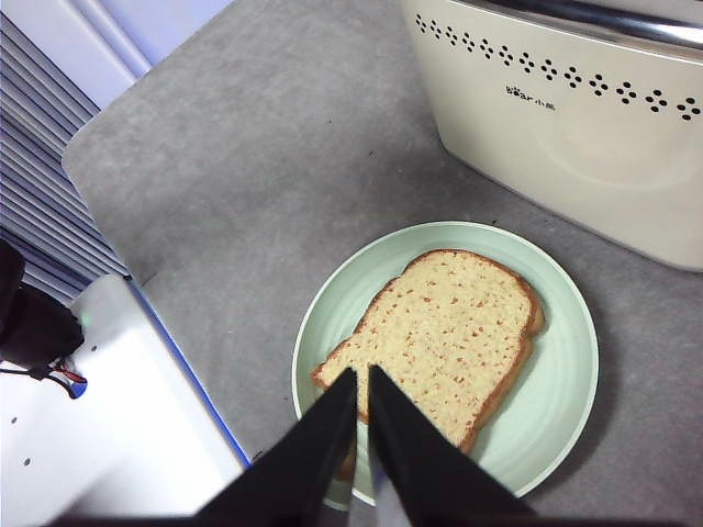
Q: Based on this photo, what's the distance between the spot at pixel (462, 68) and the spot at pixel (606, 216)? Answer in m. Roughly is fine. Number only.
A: 0.13
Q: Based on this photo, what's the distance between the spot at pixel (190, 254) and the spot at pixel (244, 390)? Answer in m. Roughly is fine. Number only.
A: 0.17
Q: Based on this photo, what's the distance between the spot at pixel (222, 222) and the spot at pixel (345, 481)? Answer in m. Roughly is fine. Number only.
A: 0.43
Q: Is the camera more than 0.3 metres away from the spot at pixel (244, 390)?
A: Yes.
